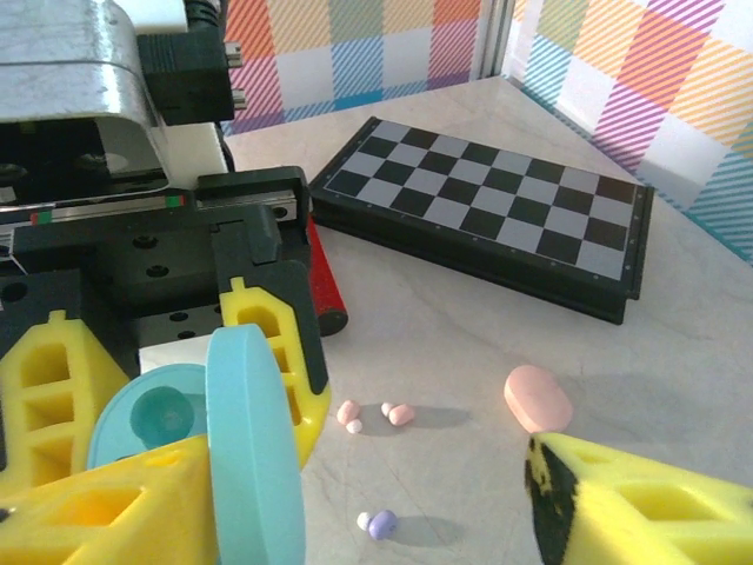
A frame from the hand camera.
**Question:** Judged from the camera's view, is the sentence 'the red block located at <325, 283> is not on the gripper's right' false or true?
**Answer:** true

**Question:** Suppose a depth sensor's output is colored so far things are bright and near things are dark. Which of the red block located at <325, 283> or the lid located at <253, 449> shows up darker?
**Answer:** the lid

